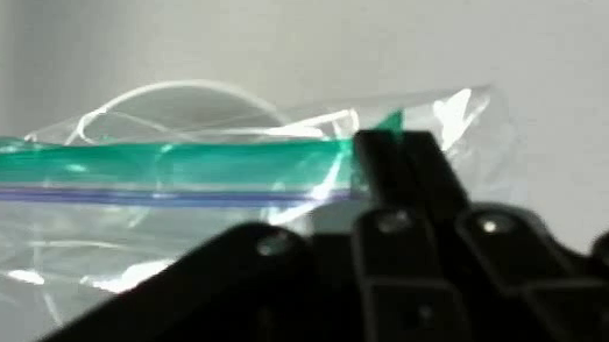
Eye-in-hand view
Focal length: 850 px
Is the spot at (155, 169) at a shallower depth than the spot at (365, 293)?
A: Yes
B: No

B

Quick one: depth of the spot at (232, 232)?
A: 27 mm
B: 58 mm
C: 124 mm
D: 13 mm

C

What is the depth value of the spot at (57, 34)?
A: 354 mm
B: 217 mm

A

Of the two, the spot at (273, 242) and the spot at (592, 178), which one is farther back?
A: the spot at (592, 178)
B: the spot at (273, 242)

A

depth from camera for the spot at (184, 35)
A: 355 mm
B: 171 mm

A

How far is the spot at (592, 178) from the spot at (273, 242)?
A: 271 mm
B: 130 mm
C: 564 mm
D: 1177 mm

A

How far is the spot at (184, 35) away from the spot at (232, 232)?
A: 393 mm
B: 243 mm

B

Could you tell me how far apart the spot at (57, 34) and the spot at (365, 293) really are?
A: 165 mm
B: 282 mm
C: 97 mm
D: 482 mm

B

